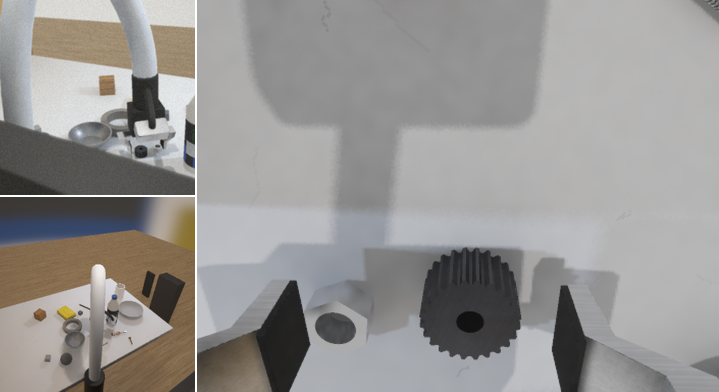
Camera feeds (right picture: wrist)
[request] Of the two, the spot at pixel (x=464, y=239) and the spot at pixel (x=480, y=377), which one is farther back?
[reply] spot at pixel (x=480, y=377)
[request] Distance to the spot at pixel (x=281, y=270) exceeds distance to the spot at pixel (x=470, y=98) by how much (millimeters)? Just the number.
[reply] 24
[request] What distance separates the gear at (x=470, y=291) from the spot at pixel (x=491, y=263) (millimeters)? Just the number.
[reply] 14
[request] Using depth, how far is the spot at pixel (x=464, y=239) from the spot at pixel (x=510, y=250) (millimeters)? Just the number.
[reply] 15
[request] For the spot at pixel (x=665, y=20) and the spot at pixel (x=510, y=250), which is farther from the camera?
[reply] spot at pixel (x=510, y=250)
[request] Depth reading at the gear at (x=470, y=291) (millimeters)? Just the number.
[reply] 111
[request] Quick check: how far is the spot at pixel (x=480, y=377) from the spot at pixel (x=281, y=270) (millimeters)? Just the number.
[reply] 79
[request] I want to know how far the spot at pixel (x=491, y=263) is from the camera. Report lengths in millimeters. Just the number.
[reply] 122
